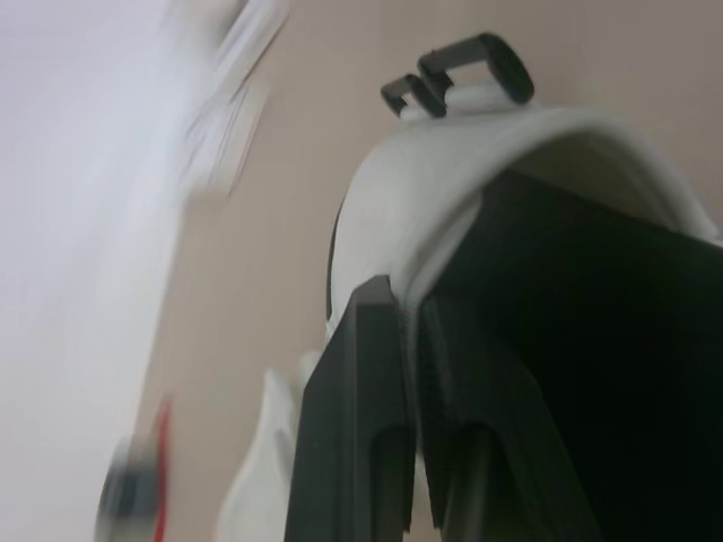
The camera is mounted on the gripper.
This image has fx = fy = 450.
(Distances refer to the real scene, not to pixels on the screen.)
Point (478,341) and point (260,489) are 9.3in apart.
Point (163,460) and point (482,169) are 17.7in apart.
Point (229,171) and point (479,343) are 20.2in apart.
As far as I can tell, point (479,343) is 2.7in from the camera.
The camera depth at point (478,341) is 2.7in.
Seen from the camera, of point (163,460) and point (482,169) the further one is point (163,460).
Looking at point (229,171) and point (260,489), the camera sits closer to point (260,489).
